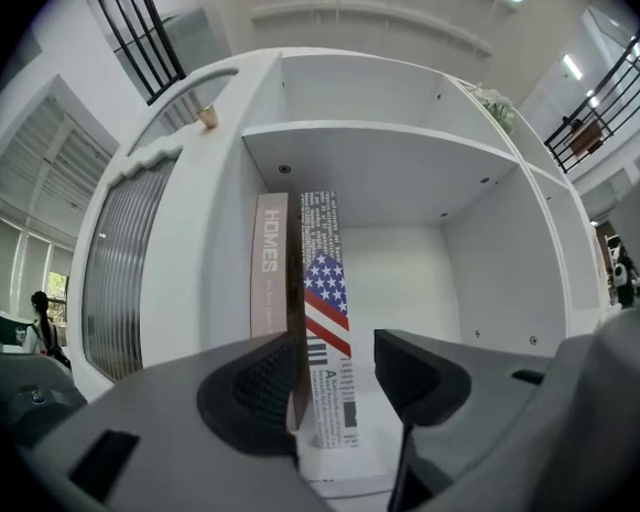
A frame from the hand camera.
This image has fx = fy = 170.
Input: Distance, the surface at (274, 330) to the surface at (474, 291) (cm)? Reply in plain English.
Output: distance from the surface at (274, 330) to the surface at (474, 291) is roughly 37.1 cm
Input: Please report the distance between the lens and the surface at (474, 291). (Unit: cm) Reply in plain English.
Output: The surface at (474, 291) is at a depth of 25.6 cm.
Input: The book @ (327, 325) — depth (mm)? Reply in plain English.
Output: The depth of the book @ (327, 325) is 131 mm.
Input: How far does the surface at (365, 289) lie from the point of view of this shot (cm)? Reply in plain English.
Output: The camera sees the surface at (365, 289) at a depth of 32.2 cm.
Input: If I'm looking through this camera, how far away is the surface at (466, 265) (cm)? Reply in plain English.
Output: In camera coordinates, the surface at (466, 265) has a depth of 27.8 cm.
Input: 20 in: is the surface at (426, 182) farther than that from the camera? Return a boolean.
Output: false
